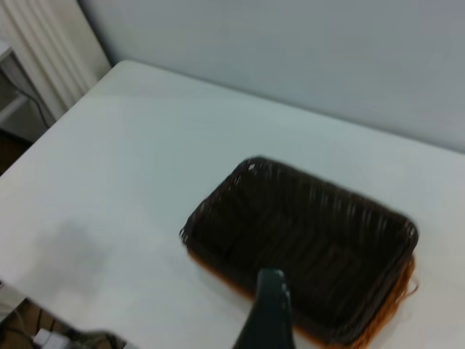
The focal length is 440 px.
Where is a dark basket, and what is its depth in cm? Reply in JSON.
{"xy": [341, 247], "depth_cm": 73.0}
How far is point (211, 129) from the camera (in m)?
0.949
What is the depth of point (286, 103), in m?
0.971
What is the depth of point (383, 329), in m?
0.647
